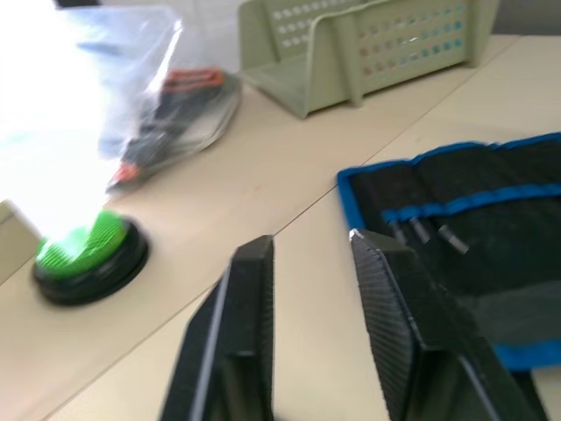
- Give the depth of the spot at 148,93 relative to the camera.
Options: 0.118 meters | 0.346 meters | 0.241 meters | 0.168 meters
- 0.346 meters
- Find the distance between the spot at 224,114 and the camera.
Options: 0.228 meters | 0.438 meters
- 0.438 meters
- Let me know the depth of the spot at 352,175.
Options: 0.185 meters | 0.106 meters | 0.558 meters | 0.321 meters
- 0.321 meters
- i need the depth for the spot at 345,215
Options: 0.146 meters | 0.278 meters | 0.077 meters
- 0.278 meters
- Tell me if the spot at 453,31 is beyond 0.7 meters from the camera.
Options: No | Yes
- No
- Is it the case that the spot at 94,320 lies farther from the camera than the spot at 422,189?
Options: No | Yes
- No
- In three-dimensional space, how far apart are the spot at 224,114 and the spot at 94,320?
Options: 0.093 meters | 0.163 meters | 0.053 meters | 0.286 meters
- 0.286 meters
